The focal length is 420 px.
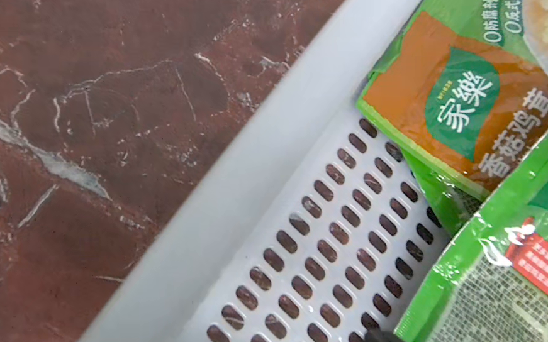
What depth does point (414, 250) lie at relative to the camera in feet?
0.727

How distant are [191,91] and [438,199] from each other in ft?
0.401

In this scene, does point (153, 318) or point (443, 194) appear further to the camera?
point (443, 194)

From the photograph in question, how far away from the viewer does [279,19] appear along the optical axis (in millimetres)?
218

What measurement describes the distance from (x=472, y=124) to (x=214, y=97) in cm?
11.8

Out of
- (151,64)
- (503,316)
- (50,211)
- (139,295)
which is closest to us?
(139,295)

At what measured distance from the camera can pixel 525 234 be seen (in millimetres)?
211

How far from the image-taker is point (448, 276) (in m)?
0.208

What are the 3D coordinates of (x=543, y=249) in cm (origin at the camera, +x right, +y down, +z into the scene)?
(10.3, 2.7, 21.2)

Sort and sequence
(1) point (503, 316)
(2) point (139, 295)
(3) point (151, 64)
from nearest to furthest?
(2) point (139, 295) < (3) point (151, 64) < (1) point (503, 316)

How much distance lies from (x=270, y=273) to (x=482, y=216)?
0.090 m

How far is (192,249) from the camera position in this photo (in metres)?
0.085

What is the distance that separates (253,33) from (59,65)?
0.097m

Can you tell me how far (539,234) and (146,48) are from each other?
180 mm

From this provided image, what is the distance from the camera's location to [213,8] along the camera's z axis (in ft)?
0.672

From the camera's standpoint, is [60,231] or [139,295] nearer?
[139,295]

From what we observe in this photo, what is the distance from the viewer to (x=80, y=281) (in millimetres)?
167

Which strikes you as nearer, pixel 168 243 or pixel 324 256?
pixel 168 243

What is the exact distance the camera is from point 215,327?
18.4 cm

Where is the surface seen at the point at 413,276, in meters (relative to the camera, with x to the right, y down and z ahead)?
(0.057, 0.042, 0.220)

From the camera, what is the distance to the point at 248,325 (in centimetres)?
18.7

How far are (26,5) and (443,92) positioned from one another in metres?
0.201

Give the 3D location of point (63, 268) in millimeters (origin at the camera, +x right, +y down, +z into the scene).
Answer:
(-86, 39, 165)
